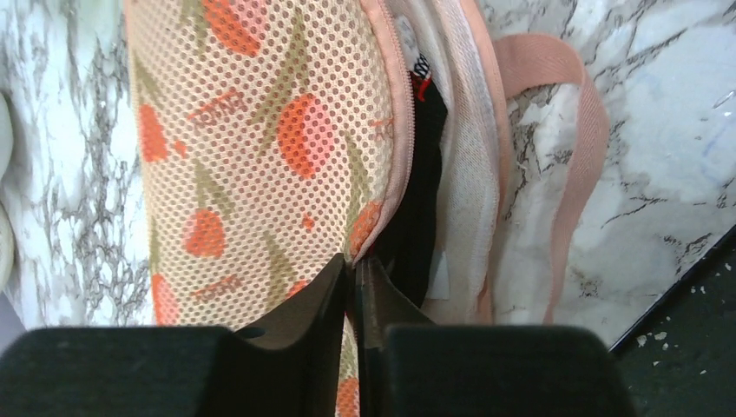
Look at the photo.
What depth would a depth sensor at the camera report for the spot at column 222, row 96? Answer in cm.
Around 13.8 cm.

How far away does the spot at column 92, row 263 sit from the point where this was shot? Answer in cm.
Around 40.4 cm.

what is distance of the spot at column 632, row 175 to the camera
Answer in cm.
Around 13.2 cm.

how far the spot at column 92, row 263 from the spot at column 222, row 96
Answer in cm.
Around 37.7 cm.

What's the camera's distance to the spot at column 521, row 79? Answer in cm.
Around 14.5 cm.

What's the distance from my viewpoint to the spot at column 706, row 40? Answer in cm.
Around 11.6 cm.

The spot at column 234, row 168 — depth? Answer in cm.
Around 14.6 cm.

